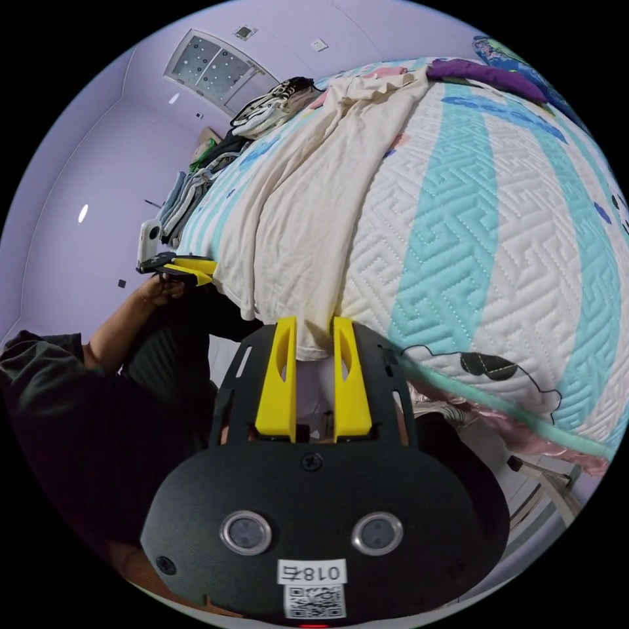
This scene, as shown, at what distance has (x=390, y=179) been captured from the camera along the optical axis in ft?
0.433

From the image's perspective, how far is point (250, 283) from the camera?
10.54 inches

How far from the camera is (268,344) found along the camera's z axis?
0.094m

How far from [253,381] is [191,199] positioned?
3.265ft

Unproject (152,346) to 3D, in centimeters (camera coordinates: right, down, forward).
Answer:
(-39.5, 6.5, 34.9)

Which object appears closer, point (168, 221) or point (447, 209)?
point (447, 209)

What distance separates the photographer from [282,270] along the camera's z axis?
211 mm

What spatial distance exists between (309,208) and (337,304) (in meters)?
0.112

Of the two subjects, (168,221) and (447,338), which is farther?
(168,221)

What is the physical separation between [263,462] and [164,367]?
453 mm

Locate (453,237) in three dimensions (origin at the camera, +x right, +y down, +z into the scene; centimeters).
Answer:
(9.5, -5.6, 9.8)

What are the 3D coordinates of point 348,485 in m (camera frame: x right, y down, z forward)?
(0.010, 0.045, 0.038)

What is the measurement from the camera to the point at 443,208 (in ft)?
0.334

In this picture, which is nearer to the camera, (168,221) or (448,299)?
(448,299)

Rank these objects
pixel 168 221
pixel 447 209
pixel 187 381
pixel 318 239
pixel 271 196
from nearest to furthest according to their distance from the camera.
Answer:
pixel 447 209 → pixel 318 239 → pixel 271 196 → pixel 187 381 → pixel 168 221

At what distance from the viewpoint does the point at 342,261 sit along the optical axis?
157 mm

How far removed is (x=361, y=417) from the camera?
0.062 meters

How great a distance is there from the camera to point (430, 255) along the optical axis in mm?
109

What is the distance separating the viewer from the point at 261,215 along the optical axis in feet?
0.797

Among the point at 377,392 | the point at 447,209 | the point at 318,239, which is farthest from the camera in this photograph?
the point at 318,239

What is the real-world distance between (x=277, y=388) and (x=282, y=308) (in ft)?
0.523

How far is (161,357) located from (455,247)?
21.31 inches

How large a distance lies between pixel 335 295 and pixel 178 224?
2.999 feet
